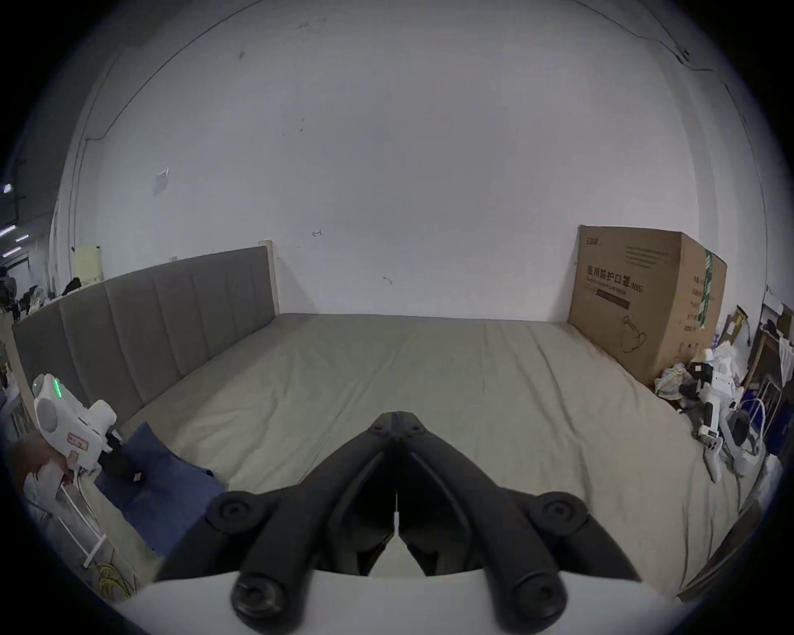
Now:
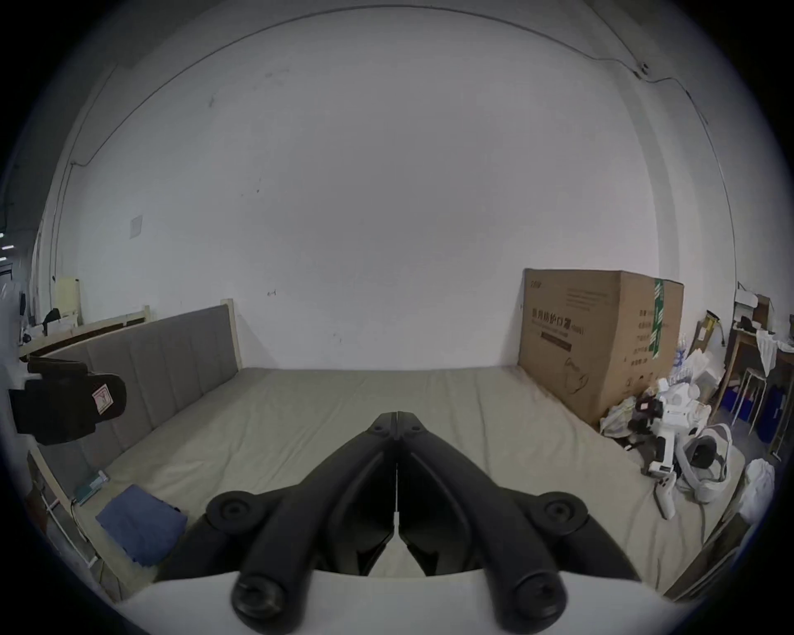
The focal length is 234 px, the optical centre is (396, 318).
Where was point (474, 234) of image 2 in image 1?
[533, 183]
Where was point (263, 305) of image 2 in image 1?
[306, 247]
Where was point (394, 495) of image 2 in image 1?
on the gripper
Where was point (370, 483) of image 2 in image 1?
on the gripper
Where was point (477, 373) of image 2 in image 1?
[530, 326]
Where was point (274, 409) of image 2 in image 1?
[322, 353]
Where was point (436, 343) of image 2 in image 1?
[490, 292]
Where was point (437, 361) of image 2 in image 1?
[490, 312]
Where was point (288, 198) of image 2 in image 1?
[335, 135]
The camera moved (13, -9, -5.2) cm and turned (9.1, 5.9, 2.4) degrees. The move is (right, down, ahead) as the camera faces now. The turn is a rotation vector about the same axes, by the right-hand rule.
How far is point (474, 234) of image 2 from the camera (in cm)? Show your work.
Same point in image 1: (533, 183)
Lens distortion: too large to triangulate
Estimated depth ≈ 100.5 cm
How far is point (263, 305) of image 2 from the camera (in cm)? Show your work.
Same point in image 1: (306, 247)
Lens distortion: too large to triangulate
Estimated depth ≈ 106.5 cm
